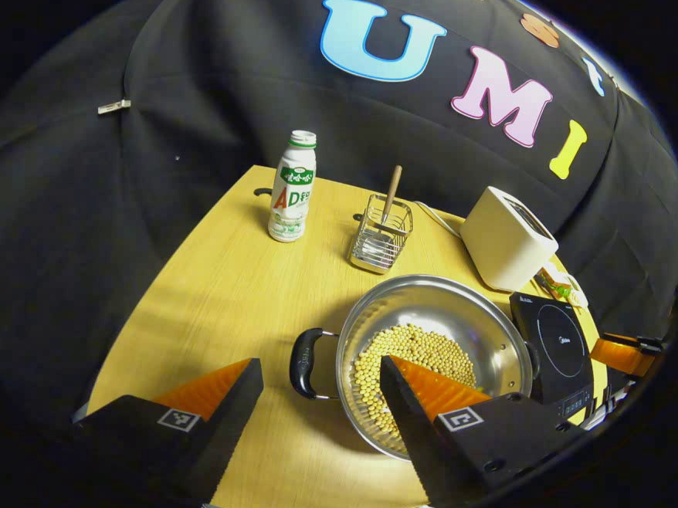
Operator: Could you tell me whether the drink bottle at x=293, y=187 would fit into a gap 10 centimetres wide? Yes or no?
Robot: Yes
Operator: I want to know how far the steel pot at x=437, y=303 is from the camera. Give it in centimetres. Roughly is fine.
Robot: 31 centimetres
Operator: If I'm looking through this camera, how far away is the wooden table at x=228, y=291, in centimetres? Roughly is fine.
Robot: 31 centimetres
